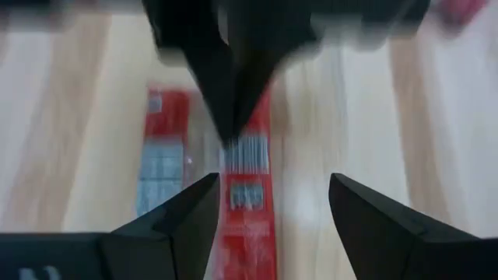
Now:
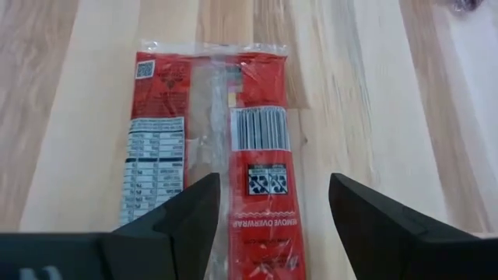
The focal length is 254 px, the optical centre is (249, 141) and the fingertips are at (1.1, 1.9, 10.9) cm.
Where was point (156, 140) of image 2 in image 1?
[161, 163]
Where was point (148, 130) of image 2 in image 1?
[155, 155]
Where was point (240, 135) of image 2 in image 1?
[226, 159]
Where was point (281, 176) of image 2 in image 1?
[258, 195]
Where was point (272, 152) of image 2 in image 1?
[252, 173]
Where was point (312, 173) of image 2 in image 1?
[290, 186]
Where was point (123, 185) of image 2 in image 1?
[136, 199]
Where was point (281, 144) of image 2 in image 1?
[260, 167]
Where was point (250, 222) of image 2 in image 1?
[231, 232]
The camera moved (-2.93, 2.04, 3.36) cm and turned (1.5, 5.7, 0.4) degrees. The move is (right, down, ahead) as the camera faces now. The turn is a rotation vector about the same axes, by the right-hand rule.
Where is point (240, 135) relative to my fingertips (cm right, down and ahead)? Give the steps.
Match in image 1: (226, 159)
Lens distortion: small
With the camera's turn undone = (226, 159) rotated by (-1.5, -5.7, -0.4) degrees = (200, 166)
Disparity in x = 200 - 240 = -40 px
Pixels from centre = 200 - 249 = -49 px
Depth = (focal length × move right - pixels from centre × move ahead) / disparity = (254 × (-2.93) - (-49) × 3.36) / (-40) = (-744.22 - (-164.64)) / (-40) = -579.58 / (-40) = 14.5 cm
Right of the camera = (x - centre x) × depth / focal length = (240 - 249) × 14.5 / 254 = -0.5 cm
Down from the camera = (y - centre y) × depth / focal length = (135 - 141) × 14.5 / 254 = -0.3 cm
From the fingertips = (right, down, depth) - fingertips = (-0.5, -0.3, 14.5) - (1.1, 1.9, 10.9) = (-1.6, -2.2, 3.6) cm
Between the fingers? no
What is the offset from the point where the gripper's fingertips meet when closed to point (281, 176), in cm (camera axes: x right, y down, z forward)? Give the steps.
Match in image 1: (258, 195)
Lens distortion: small
With the camera's turn undone = (258, 195) rotated by (-1.5, -5.7, -0.4) degrees = (233, 202)
Disparity in x = 233 - 281 = -48 px
Pixels from centre = 233 - 249 = -16 px
Depth = (focal length × move right - pixels from centre × move ahead) / disparity = (254 × (-2.93) - (-16) × 3.36) / (-48) = (-744.22 - (-53.76)) / (-48) = -690.46 / (-48) = 14.4 cm
Right of the camera = (x - centre x) × depth / focal length = (281 - 249) × 14.4 / 254 = 1.8 cm
Down from the camera = (y - centre y) × depth / focal length = (176 - 141) × 14.4 / 254 = 2.0 cm
From the fingertips = (right, down, depth) - fingertips = (1.8, 2.0, 14.4) - (1.1, 1.9, 10.9) = (0.7, 0.1, 3.5) cm
Between the fingers? no
